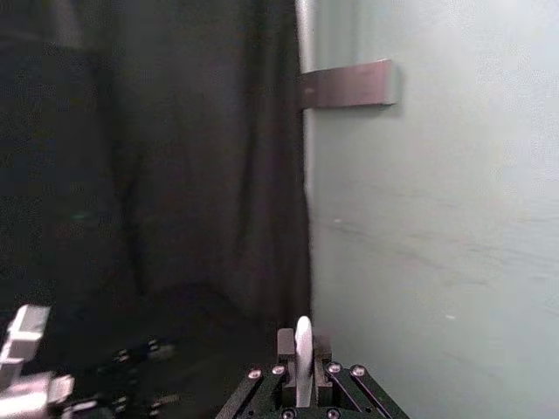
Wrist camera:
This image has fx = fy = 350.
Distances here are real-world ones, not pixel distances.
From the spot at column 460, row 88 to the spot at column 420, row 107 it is 83 mm.
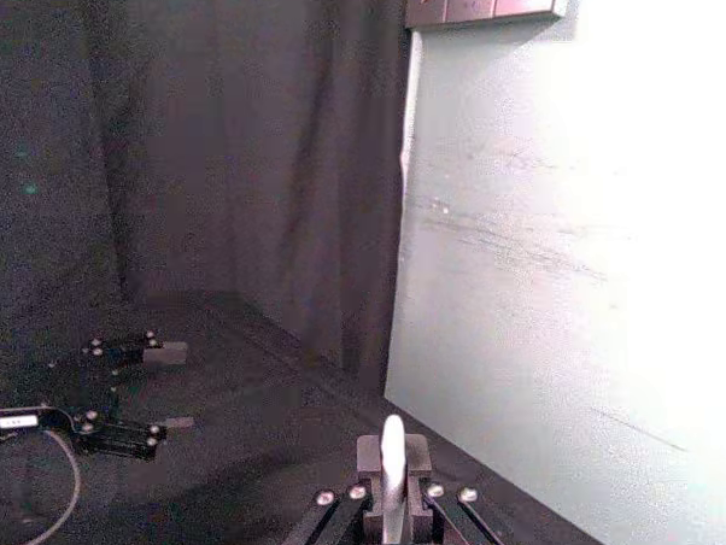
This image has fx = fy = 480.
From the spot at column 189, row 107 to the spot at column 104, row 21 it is 157 mm.
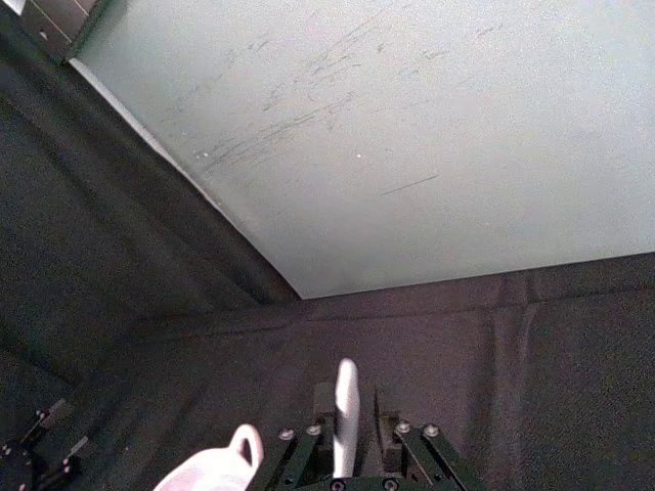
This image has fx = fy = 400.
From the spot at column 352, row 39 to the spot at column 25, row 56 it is 645 mm.
